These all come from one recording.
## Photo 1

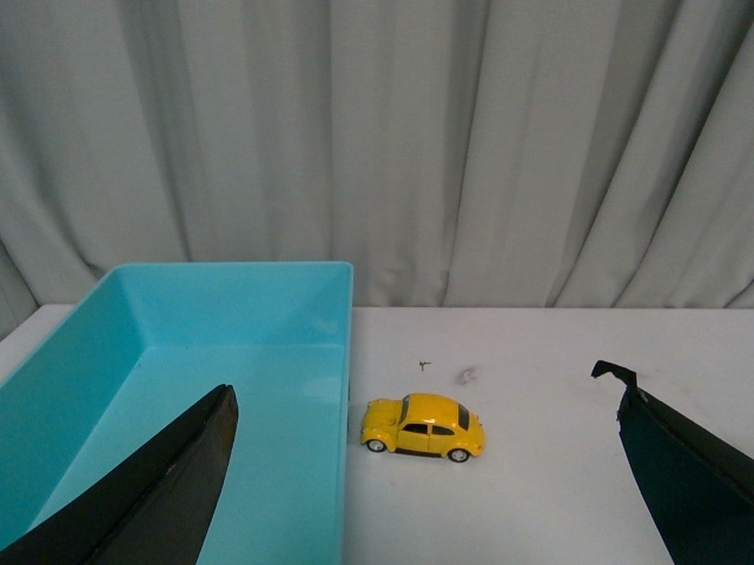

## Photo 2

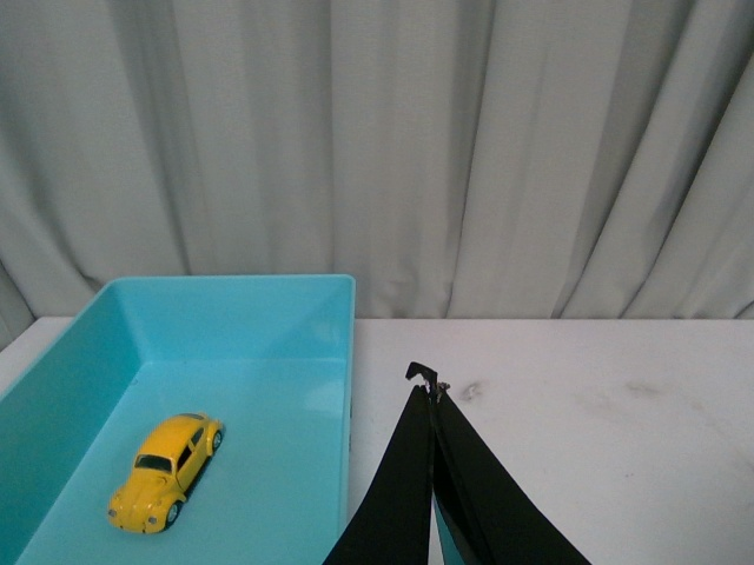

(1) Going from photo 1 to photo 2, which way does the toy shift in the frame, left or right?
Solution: Left
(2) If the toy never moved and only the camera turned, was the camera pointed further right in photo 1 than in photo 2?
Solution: No
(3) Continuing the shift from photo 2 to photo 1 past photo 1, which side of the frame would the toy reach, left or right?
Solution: Right
